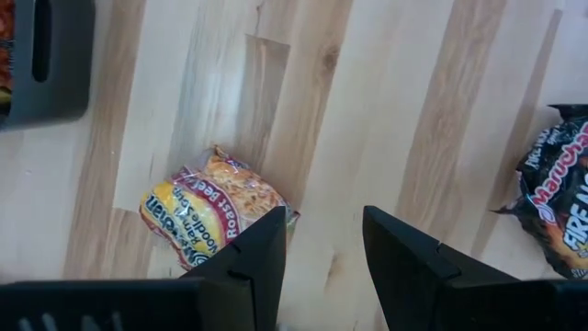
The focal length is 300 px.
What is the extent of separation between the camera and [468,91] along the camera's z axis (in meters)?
0.27

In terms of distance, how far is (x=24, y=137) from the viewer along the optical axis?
26.9 cm

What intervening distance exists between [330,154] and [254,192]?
8.2 centimetres

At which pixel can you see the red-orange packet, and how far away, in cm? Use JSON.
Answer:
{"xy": [211, 216], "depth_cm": 24.0}

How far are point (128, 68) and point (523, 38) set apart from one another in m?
0.36

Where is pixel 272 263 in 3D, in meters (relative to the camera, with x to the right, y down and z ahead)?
(-0.006, 0.024, 0.077)

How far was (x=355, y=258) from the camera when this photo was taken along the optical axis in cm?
29.5

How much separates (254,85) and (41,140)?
201 mm

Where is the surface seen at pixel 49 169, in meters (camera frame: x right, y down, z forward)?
(-0.230, 0.001, 0.273)

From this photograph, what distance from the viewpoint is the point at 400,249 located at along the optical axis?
76 millimetres

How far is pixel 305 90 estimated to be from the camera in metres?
0.27

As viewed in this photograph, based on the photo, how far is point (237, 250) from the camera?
0.07 m

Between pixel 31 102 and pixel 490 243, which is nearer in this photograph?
pixel 31 102

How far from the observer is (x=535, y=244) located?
299 millimetres

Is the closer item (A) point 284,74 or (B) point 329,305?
(A) point 284,74

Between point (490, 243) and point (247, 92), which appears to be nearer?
point (247, 92)

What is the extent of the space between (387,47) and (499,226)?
0.682ft

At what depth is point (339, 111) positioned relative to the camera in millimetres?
273
